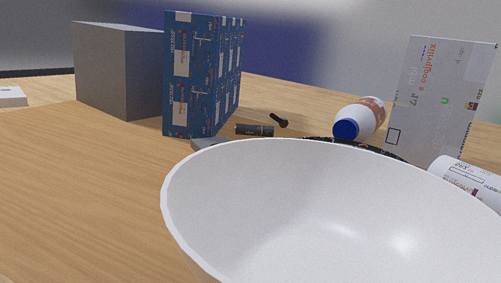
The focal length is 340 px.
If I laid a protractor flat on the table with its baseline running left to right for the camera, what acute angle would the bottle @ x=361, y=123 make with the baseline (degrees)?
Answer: 59°
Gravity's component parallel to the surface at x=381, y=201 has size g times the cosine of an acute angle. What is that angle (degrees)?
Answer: 36°
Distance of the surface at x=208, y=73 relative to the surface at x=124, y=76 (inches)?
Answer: 4.8 inches
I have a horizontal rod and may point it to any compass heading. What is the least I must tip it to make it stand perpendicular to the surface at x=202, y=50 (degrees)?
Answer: 0°
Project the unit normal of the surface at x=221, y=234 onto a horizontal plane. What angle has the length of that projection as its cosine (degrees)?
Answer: 48°
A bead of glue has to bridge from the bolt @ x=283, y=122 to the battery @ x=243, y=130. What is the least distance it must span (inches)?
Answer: 1.6 inches
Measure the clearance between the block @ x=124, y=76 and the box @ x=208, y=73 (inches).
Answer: 0.8 inches
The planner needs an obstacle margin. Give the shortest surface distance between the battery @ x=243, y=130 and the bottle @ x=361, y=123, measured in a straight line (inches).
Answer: 2.9 inches
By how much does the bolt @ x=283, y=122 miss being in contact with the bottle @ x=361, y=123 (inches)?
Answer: 2.6 inches
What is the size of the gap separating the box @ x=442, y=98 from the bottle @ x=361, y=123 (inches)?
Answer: 0.7 inches
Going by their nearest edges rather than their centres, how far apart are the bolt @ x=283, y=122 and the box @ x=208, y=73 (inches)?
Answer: 2.3 inches
